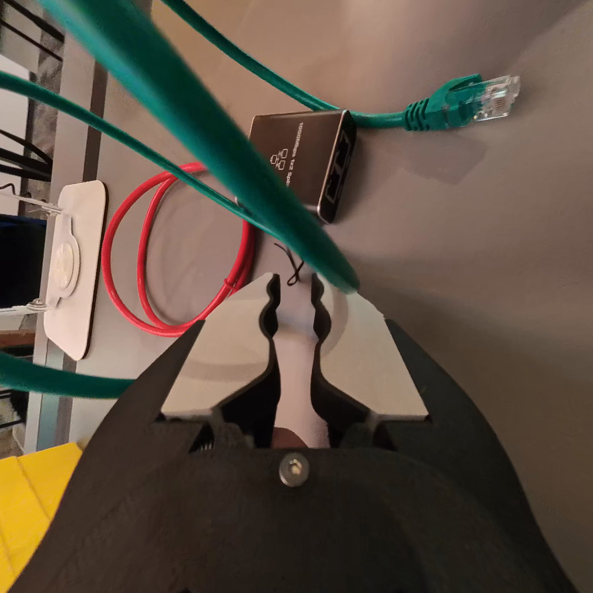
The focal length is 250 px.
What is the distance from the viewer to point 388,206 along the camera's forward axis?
0.416 ft

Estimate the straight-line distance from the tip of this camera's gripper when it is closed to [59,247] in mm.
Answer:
386

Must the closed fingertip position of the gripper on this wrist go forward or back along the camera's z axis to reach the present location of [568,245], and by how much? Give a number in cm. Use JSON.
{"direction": "back", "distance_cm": 5.1}

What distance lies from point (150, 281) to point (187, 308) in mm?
63

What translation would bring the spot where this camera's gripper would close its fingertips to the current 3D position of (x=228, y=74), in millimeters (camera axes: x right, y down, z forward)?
(-54, -163, 52)

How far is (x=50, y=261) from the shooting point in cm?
39.8

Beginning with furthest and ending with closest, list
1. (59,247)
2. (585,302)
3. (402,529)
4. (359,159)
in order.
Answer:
(59,247) > (359,159) > (585,302) > (402,529)

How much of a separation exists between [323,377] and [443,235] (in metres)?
0.089

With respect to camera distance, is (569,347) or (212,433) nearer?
(212,433)

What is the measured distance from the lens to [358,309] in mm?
98

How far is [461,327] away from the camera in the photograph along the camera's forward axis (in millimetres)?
108

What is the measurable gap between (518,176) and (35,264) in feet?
6.582

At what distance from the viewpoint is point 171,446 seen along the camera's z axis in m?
0.056

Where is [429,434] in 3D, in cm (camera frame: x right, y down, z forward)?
(3.1, 3.2, 5.8)

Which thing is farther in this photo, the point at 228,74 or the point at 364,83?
the point at 228,74

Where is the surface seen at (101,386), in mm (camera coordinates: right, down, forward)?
(-55, 25, 70)

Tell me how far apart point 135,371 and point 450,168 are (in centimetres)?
29.8

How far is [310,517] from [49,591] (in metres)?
0.039

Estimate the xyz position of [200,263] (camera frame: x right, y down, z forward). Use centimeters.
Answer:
(-7.8, -2.7, 20.2)

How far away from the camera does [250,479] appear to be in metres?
0.047

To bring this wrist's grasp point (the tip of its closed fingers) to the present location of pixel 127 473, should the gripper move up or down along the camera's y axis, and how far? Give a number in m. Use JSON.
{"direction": "down", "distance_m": 0.048}

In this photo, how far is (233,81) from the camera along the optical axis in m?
0.191

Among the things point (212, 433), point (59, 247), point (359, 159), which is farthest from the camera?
point (59, 247)

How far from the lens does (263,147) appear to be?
14.0cm

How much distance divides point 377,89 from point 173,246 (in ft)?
0.621

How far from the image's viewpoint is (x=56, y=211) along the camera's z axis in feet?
1.068
